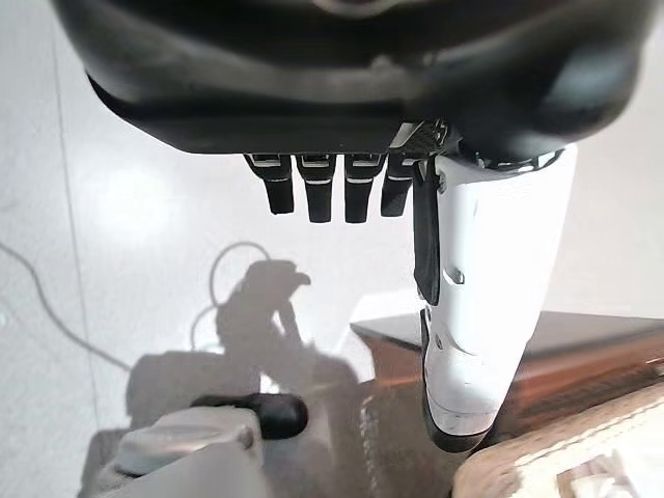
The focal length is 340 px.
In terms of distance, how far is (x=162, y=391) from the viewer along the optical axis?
49.9 centimetres

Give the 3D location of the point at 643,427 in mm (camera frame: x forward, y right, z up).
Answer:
(237, 216, -131)

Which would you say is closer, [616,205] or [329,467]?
[329,467]

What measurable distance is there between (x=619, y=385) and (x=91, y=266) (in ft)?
2.263

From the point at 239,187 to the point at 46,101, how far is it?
0.362 meters

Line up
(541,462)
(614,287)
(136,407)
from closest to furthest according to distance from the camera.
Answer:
(541,462) → (136,407) → (614,287)

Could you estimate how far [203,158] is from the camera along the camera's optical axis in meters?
0.622

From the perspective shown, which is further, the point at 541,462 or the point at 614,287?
the point at 614,287

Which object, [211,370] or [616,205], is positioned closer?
[211,370]

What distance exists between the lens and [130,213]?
0.563m

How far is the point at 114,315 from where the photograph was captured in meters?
0.514

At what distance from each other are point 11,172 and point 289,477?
656 millimetres

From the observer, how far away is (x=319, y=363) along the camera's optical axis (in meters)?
0.558

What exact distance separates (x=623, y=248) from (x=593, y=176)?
19.1 centimetres

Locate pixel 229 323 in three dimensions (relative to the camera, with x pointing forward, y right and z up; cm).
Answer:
(54.6, -18.1, -12.8)

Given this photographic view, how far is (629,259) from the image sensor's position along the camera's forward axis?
0.805 metres

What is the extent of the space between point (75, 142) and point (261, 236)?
355 millimetres

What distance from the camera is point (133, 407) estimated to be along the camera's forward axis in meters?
0.486

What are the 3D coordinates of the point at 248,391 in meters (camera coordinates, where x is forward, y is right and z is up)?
(0.524, -0.144, -0.230)

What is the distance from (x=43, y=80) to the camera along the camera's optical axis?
59.5 centimetres

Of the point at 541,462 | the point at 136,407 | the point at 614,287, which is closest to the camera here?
the point at 541,462

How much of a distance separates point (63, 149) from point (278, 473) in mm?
634

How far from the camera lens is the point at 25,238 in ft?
1.705
